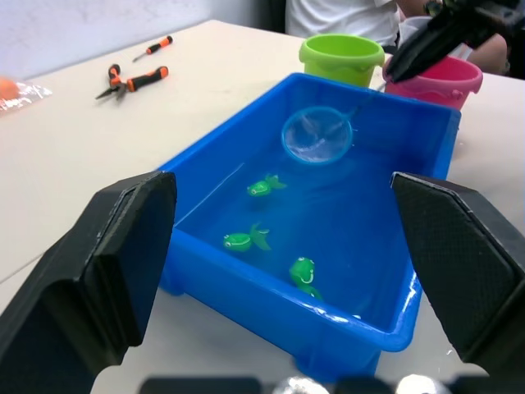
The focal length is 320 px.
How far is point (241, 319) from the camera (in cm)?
21.9
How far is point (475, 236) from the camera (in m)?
0.063
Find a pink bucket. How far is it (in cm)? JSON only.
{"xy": [447, 82], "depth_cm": 31.4}
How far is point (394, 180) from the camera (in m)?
0.097
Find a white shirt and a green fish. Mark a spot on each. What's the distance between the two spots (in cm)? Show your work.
White shirt: at (372, 20), depth ~ 93.5 cm
Green fish: at (239, 241), depth ~ 25.6 cm
Gap in the image plane ~ 64.8 cm
Depth gap = 93.5 - 25.6 = 67.9 cm
Total distance = sqrt(gap in the image plane**2 + depth gap**2) = sqrt(64.8**2 + 67.9**2) = 93.9 cm
